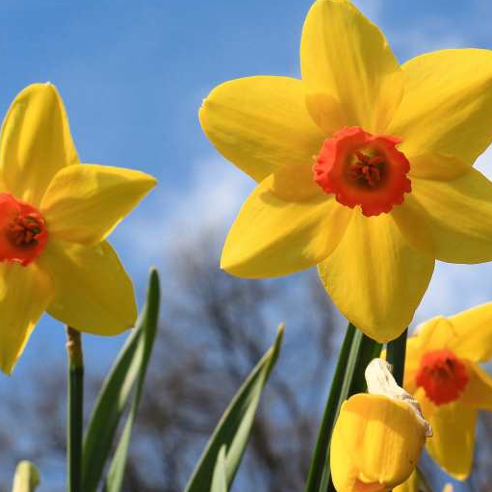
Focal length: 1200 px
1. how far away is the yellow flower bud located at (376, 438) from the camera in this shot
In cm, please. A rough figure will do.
26 centimetres
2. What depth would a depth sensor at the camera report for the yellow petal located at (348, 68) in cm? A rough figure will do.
30 centimetres
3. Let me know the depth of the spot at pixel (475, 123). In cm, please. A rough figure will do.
30 centimetres
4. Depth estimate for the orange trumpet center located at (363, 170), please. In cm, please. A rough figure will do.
29 centimetres
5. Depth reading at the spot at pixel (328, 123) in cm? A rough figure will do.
30 centimetres
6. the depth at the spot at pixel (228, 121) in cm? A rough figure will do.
29 centimetres
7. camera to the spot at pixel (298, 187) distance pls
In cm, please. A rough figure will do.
30 centimetres
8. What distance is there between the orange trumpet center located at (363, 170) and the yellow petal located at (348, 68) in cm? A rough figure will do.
3 centimetres
